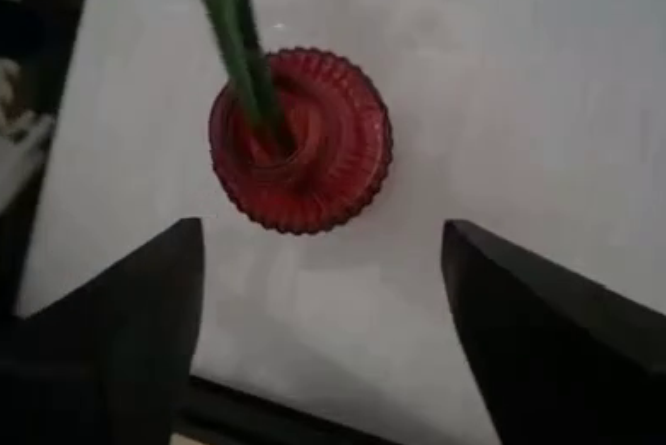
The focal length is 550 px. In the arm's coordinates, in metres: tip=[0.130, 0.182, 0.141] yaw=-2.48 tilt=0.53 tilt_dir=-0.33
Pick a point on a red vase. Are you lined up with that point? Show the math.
Red vase: at (304, 138)
Spot straight below the gripper: (397, 211)
Error right in the image ≈ -0.017 m
Error up in the image ≈ 0.024 m
Image right, in the arm's axes = (cos(yaw), sin(yaw)) = (cos(-2.48), sin(-2.48)) = (-0.789, -0.614)
Image up, in the arm's axes = (-sin(yaw), cos(yaw)) = (0.614, -0.789)
Move = error right * image right + error up * image up = -0.017 * (-0.789, -0.614) + 0.024 * (0.614, -0.789) = (0.028, -0.008) m
Target = tip + move = (0.130, 0.182) + (0.028, -0.008) = (0.158, 0.174) m
Distance to move = sqrt(0.028^2 + (-0.008)^2) = 0.029 m
Lined up (within 0.02 m)? 0.029 >= 0.02, so no
